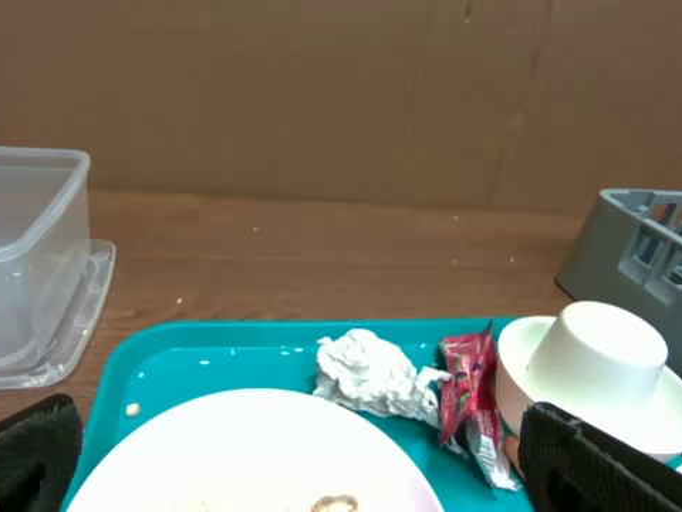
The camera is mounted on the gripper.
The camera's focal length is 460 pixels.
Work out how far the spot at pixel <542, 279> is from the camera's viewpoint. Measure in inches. 20.2 in
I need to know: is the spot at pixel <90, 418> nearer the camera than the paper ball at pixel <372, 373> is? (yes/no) yes
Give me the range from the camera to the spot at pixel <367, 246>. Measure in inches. 20.7 in
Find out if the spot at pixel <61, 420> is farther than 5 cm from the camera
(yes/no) yes
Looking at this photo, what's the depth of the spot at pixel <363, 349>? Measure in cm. 31.6 cm
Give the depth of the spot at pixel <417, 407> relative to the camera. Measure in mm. 292 mm
